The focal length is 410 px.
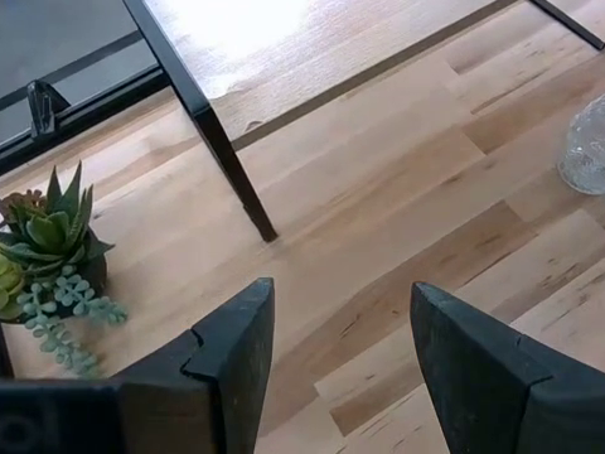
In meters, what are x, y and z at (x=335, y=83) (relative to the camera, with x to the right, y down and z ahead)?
(0.021, -0.088, 0.253)

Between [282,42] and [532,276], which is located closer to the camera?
[282,42]

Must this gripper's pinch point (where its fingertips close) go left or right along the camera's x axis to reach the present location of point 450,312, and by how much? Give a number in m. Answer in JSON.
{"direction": "right", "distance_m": 0.018}

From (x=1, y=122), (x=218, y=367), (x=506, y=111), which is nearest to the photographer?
(x=218, y=367)

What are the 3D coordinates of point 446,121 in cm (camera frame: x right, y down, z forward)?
(14.5, -10.6, 40.7)

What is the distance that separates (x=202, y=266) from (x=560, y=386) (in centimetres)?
34.5

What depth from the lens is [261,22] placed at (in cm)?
28.3

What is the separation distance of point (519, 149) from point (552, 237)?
0.09 m

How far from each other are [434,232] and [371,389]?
145mm

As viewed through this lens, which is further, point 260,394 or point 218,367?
point 260,394

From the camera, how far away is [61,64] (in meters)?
1.84

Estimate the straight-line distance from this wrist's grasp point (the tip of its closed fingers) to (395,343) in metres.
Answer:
0.24

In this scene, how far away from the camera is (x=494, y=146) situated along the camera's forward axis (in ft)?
1.28

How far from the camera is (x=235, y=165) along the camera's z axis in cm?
26.0

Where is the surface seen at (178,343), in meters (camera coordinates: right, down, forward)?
(-0.021, 0.020, 0.070)

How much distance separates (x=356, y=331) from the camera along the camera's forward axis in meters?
0.34

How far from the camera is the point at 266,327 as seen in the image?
0.09 m

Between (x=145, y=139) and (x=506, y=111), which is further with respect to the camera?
(x=145, y=139)

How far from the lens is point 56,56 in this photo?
73.58 inches

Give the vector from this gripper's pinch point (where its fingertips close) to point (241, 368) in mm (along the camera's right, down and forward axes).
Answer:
(-24, 6, -35)

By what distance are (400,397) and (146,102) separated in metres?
0.41

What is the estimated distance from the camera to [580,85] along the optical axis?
405 millimetres

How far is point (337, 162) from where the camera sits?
0.40 meters

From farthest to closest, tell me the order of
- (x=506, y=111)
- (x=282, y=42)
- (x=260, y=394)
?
(x=506, y=111)
(x=282, y=42)
(x=260, y=394)

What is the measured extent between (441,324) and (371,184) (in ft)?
1.03

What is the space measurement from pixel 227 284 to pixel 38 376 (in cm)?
17.7

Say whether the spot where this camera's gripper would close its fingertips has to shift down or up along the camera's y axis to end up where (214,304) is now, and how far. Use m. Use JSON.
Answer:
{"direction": "down", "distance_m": 0.048}
